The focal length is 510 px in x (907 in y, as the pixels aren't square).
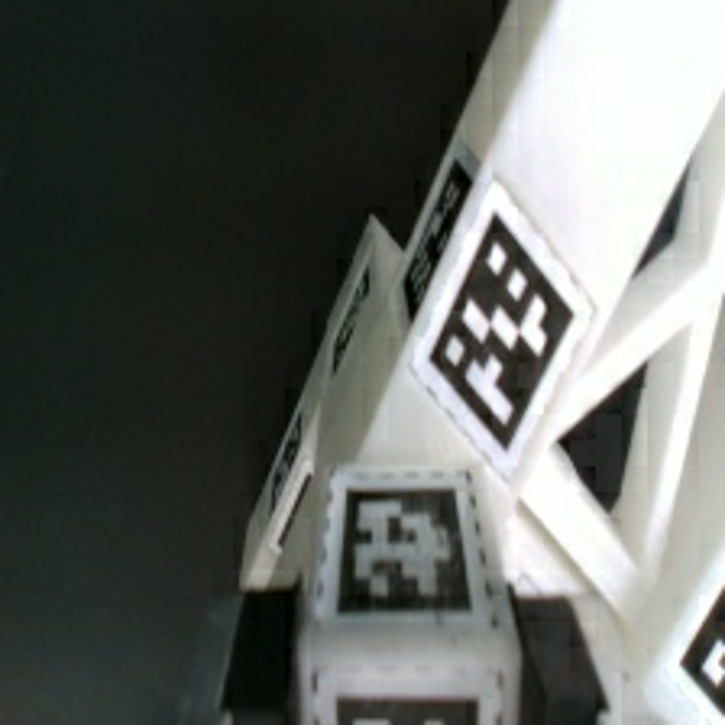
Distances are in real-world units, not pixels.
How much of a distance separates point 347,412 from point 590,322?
0.05 meters

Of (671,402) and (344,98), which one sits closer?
(671,402)

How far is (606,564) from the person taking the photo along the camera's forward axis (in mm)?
115

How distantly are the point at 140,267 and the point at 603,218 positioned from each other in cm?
16.5

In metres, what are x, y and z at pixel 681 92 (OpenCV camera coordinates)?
(0.054, -0.026, 0.088)

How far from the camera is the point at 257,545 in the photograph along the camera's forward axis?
19.0 centimetres

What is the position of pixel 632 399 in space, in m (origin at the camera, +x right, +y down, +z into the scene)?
(0.108, 0.010, 0.209)

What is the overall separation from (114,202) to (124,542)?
0.08m

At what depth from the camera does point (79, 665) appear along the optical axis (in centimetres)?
22.9

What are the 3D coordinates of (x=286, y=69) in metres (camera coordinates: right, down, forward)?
(-0.029, -0.058, 0.182)

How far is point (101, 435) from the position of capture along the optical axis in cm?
20.8

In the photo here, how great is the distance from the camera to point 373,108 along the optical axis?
0.609 feet

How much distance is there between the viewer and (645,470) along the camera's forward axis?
116 mm

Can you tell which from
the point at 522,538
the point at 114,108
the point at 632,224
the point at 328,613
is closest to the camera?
the point at 328,613

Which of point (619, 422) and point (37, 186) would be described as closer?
point (37, 186)

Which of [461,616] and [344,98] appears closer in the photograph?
[461,616]

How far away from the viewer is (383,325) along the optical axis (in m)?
0.12

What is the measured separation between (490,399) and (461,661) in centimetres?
4.1

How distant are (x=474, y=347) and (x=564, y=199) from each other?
0.02 m

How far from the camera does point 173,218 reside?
19.2 centimetres

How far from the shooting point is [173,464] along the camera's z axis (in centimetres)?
21.1

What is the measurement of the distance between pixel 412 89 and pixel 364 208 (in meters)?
0.03

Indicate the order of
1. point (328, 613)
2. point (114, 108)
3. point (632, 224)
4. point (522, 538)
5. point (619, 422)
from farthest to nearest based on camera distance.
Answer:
point (619, 422), point (114, 108), point (522, 538), point (632, 224), point (328, 613)
